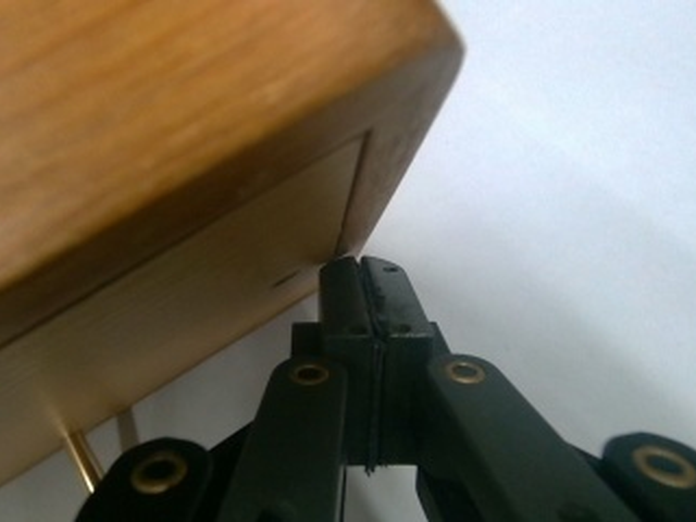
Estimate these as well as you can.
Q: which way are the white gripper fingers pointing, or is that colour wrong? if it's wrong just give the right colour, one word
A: Black
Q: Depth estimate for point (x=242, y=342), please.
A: 14.4 centimetres
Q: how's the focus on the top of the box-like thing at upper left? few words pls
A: Soft and a bit blurry
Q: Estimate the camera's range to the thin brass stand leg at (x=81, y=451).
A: 13.1 centimetres
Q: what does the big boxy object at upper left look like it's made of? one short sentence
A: It looks like it's made of wood.
